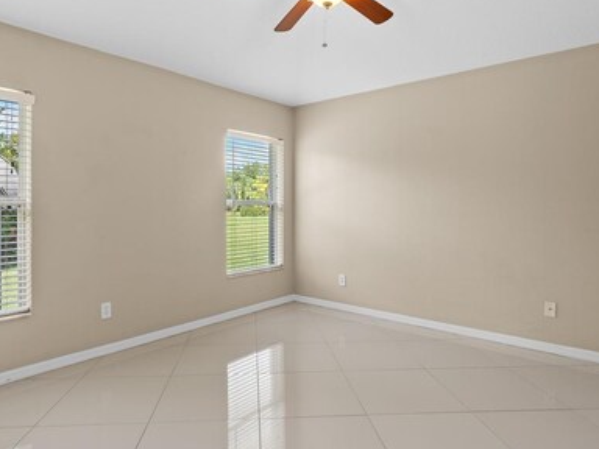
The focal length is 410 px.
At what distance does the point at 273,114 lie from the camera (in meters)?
4.81

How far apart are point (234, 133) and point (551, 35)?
114 inches

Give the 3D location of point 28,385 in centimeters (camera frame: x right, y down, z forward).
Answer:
(-183, 108, 269)

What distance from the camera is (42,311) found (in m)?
2.90

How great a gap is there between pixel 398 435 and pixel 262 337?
1793 mm

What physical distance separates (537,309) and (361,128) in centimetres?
237

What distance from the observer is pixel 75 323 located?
3.09 metres

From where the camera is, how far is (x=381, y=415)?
8.01ft

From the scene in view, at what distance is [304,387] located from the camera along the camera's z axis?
2796 millimetres

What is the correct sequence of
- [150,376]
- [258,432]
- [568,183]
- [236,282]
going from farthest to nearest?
[236,282], [568,183], [150,376], [258,432]

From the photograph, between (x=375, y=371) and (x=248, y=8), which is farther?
(x=375, y=371)

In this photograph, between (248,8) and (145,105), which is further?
(145,105)

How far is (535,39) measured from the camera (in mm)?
3179

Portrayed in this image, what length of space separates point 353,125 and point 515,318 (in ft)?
8.01

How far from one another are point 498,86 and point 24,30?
3.81 meters

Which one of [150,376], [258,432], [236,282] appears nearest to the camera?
[258,432]

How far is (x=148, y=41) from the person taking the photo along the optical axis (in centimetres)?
301

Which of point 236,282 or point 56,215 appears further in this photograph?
point 236,282

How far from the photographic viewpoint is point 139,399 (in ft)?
8.37

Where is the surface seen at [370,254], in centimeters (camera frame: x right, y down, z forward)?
(74, 32, 452)

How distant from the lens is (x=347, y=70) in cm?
379

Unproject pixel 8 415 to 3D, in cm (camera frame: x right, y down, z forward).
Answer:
(-169, 110, 230)

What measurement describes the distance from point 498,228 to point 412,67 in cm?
162
